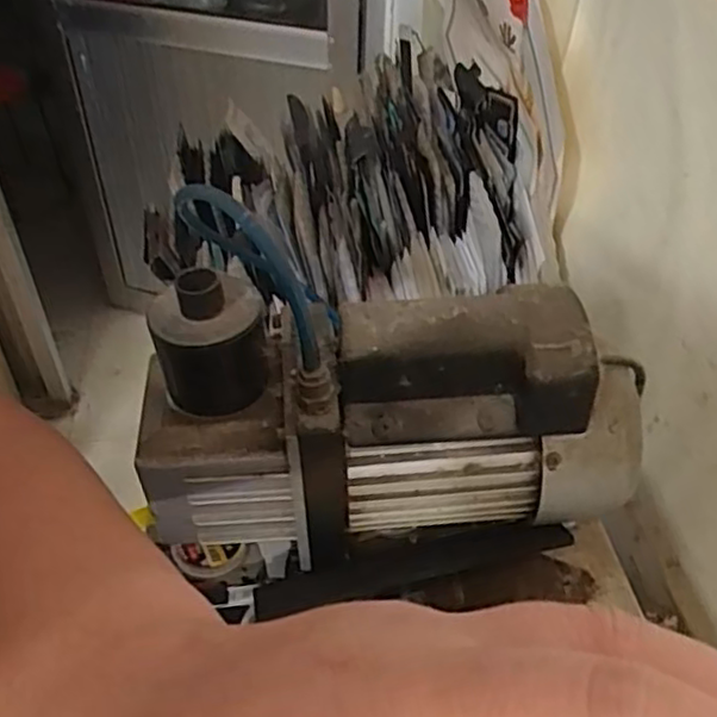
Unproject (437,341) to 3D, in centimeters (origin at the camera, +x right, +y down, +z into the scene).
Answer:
(3.9, -0.8, 38.2)

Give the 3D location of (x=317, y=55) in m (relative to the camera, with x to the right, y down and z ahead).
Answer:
(-0.083, -0.607, 1.546)

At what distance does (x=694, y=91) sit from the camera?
1.603 ft

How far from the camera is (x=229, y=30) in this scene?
5.033 feet

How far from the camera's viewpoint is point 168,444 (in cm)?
38.6

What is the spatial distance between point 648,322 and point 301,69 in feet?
3.914

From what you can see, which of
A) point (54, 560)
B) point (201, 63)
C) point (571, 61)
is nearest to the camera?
point (54, 560)

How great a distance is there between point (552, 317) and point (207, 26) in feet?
4.547

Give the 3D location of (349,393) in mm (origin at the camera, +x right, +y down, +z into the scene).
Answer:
(-5, 18, 391)

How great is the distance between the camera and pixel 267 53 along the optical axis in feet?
5.074

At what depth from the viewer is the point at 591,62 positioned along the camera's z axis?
0.634 m

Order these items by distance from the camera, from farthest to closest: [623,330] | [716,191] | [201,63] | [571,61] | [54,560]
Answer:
[201,63], [571,61], [623,330], [716,191], [54,560]

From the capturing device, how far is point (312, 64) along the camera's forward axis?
158.1 centimetres

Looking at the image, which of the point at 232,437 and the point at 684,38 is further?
the point at 684,38

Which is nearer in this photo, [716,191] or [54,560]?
[54,560]

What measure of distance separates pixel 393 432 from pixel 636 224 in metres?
0.291

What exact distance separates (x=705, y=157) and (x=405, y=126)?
44.8 centimetres

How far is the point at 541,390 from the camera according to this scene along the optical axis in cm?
38.3

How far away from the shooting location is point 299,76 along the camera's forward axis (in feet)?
5.222

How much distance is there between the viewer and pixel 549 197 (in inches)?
26.81

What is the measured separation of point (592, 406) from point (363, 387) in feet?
0.400

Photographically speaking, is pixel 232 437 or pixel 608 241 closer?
pixel 232 437

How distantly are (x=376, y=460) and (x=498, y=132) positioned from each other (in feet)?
1.669
